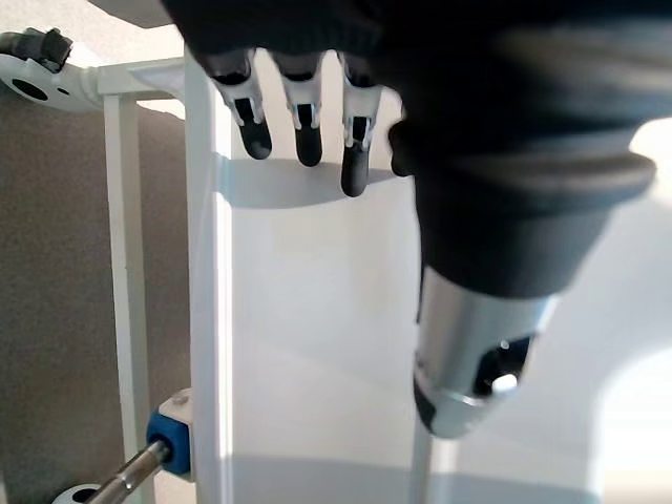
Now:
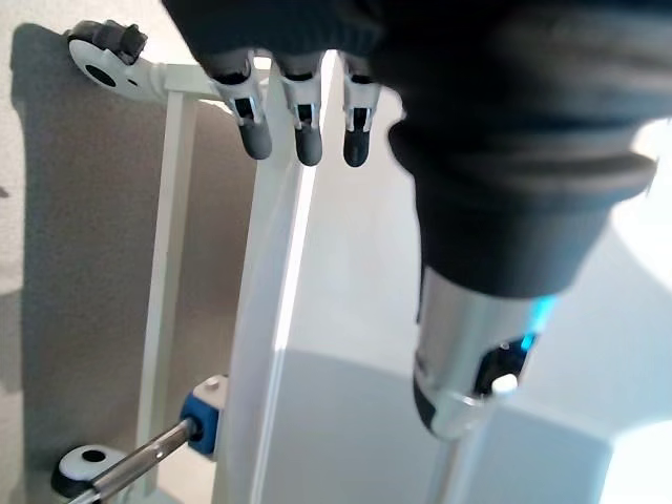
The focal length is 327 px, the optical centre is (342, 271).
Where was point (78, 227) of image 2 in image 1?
[30, 255]
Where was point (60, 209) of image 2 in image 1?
[7, 238]
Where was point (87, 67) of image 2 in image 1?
[14, 82]
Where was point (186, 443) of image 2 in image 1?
[161, 467]
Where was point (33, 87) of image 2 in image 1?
out of view
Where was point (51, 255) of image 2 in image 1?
[5, 288]
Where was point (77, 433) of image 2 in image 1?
[65, 474]
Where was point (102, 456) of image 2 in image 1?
[92, 494]
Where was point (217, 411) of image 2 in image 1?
[187, 426]
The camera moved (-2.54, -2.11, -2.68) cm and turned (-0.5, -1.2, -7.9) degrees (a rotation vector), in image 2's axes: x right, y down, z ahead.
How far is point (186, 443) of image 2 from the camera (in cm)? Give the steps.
In image 1: (161, 467)
Lens distortion: small
Without the rotation = (161, 467) rotated by (0.5, 1.2, 7.9) degrees = (146, 435)
Parallax in x = 146 - 186 = -40 px
Pixels from centre = 146 - 342 = -196 px
Depth = (focal length * move right - pixels from centre * move ahead) / parallax = (327 * (-2.54) - (-196) * (-2.68)) / (-40) = (-830.58 - 525.28) / (-40) = -1355.86 / (-40) = 33.9 cm
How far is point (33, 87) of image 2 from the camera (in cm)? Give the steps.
In image 1: out of view, so can't triangulate
Depth ~ 42.7 cm
